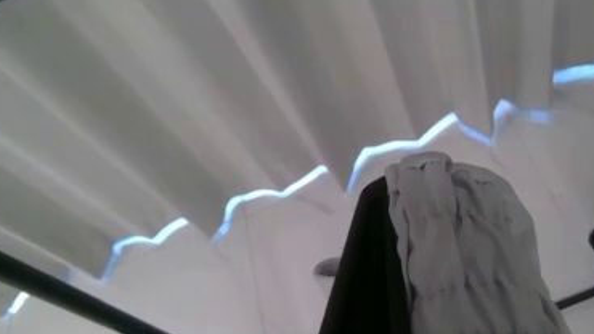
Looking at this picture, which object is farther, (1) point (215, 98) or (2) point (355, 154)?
(2) point (355, 154)

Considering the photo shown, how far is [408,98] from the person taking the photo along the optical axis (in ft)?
4.293

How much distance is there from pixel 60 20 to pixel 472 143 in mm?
999

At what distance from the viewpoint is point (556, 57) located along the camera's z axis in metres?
1.255

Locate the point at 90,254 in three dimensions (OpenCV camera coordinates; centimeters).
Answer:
(-58.8, 25.6, 155.9)

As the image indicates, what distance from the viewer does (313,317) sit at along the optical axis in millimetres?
1268

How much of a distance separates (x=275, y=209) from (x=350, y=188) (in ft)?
0.752

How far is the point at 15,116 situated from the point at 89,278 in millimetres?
629

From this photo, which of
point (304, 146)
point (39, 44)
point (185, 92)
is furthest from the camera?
point (304, 146)

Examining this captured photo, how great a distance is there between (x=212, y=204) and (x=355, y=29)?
652 millimetres

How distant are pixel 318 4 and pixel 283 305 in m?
0.738

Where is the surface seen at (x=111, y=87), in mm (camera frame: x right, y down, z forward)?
(-384, -165, 1160)

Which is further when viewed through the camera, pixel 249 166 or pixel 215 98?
pixel 249 166

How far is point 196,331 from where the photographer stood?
4.529ft

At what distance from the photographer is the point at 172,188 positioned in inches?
54.55

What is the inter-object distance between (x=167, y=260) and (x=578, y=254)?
111.0cm

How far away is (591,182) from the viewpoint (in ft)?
3.934

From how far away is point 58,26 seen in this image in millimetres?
1032

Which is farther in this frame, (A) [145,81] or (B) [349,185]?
(B) [349,185]

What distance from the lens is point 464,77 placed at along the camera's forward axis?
1.257 metres

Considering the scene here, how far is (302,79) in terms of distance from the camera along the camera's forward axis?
120.2 centimetres

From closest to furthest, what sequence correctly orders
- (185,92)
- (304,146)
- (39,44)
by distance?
(39,44) < (185,92) < (304,146)

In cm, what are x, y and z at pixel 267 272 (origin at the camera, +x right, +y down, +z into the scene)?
(-7.3, 28.5, 140.0)
